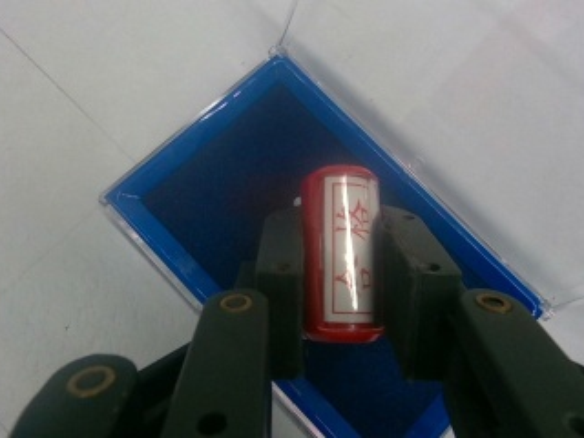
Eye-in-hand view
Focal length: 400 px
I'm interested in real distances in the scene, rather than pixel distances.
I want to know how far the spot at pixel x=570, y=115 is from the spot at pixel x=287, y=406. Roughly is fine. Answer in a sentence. In the real scene, the spot at pixel x=570, y=115 and the spot at pixel x=287, y=406 are separated by 0.17 metres, point to point.
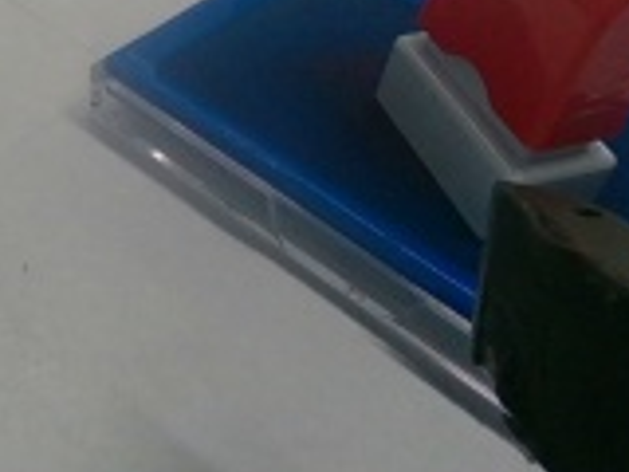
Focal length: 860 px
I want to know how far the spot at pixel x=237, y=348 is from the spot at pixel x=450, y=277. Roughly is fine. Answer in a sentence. In the real scene, the spot at pixel x=237, y=348 and the spot at pixel x=450, y=277 are separated by 0.04 metres, point to point.
